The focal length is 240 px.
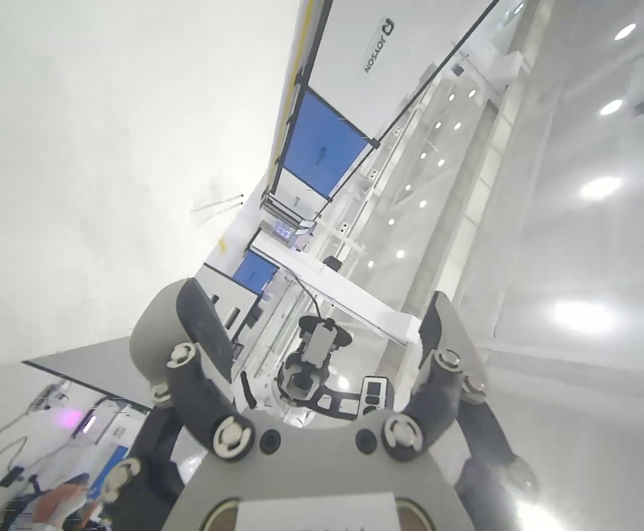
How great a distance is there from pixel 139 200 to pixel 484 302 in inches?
169.68

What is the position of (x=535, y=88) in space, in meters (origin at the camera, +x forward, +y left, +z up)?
(3.696, -3.720, 3.255)

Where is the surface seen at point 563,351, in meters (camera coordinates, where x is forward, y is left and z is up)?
(2.540, -2.849, -0.839)

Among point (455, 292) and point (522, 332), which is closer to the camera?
point (522, 332)

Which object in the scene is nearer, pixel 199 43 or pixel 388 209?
pixel 199 43

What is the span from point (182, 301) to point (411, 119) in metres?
6.50

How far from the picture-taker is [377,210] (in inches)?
210.17

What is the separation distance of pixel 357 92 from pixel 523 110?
12.712 feet

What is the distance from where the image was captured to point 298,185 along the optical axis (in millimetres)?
3445

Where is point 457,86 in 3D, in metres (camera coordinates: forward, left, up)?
(4.816, -3.026, 4.159)

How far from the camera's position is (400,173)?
17.371 feet

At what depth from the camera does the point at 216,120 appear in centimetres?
32.9

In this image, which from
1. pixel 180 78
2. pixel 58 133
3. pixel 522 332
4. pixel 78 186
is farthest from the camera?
pixel 522 332

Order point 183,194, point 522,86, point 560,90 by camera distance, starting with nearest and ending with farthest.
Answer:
point 183,194
point 560,90
point 522,86

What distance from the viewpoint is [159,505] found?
6.2 centimetres

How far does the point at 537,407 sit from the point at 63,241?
424.9 centimetres

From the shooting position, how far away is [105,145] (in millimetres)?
195

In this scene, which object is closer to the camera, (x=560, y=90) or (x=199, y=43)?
(x=199, y=43)

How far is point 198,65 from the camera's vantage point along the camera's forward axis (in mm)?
232

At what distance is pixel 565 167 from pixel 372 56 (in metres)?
3.21

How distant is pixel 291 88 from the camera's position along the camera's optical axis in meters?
2.13

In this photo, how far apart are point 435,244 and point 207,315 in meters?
4.70

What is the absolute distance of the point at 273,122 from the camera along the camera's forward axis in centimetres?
55.2
